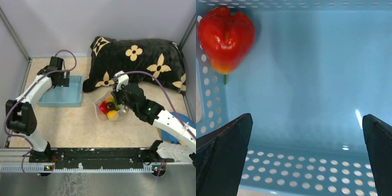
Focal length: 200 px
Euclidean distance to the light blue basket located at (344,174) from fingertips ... 12.7 cm
